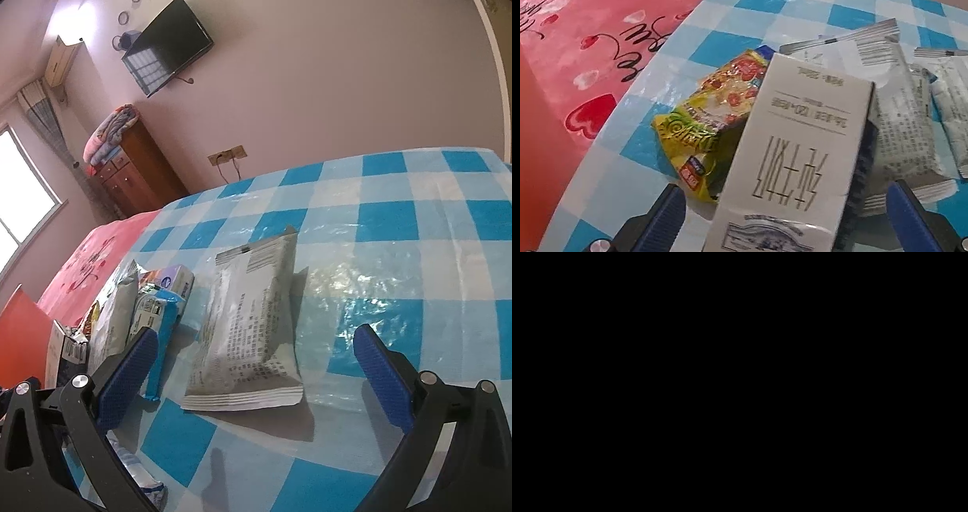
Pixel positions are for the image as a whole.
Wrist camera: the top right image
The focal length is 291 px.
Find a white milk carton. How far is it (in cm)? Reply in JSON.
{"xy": [789, 192], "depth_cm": 12.3}
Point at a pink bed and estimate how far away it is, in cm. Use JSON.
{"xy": [599, 25], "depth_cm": 50.5}
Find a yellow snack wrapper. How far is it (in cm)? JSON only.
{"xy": [708, 125], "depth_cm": 17.0}
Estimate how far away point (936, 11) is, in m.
0.38
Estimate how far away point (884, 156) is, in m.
0.15
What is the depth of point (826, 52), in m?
0.21
